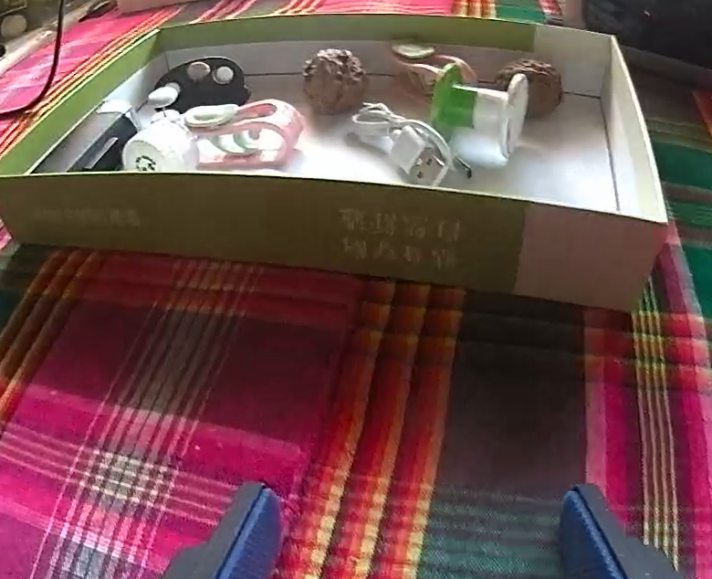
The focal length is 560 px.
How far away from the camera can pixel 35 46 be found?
470 millimetres

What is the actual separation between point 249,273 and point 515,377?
8.9cm

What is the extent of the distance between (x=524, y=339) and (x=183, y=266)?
0.373 ft

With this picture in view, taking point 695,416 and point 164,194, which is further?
point 164,194

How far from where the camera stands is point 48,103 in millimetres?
322

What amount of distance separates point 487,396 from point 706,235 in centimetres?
11.2

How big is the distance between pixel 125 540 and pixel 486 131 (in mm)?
175

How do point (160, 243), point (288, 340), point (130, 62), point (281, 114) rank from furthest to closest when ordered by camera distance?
point (130, 62) → point (281, 114) → point (160, 243) → point (288, 340)

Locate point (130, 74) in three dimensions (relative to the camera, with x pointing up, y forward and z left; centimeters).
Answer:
(11.5, 26.5, 12.0)

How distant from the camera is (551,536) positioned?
11.1 centimetres

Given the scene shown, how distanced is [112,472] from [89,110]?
0.604 feet

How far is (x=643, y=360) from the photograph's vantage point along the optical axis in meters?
0.142

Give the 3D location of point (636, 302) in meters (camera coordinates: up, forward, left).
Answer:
(-0.002, 0.149, -0.081)

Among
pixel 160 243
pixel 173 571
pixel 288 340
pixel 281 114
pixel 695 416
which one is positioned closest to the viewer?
pixel 173 571

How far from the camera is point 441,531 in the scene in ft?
0.379

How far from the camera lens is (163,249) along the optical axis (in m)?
0.187

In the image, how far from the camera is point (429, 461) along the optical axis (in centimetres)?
12.8

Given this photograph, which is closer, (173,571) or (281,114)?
(173,571)

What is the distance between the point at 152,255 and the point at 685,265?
0.606 feet

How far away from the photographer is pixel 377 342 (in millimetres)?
155

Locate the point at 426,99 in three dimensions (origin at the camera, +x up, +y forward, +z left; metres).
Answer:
(0.087, 0.245, -0.030)

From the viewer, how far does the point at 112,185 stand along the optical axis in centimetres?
16.8
